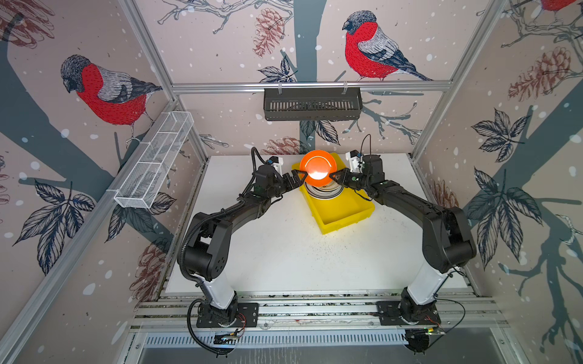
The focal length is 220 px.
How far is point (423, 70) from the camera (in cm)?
93.7
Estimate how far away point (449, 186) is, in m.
1.00
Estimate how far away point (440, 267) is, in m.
0.49
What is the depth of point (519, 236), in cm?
66.8
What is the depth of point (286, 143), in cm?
124.4
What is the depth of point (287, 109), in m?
1.09
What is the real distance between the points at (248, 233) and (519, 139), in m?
0.98
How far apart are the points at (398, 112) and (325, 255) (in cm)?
77.2
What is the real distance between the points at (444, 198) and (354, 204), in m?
0.42
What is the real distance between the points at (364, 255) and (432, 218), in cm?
45.1
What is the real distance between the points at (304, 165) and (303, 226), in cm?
27.1
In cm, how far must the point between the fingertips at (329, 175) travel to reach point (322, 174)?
2.9
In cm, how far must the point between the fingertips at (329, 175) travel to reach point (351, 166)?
10.7
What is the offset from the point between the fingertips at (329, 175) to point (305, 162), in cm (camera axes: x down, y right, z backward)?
-5.4, -10.0, 0.2
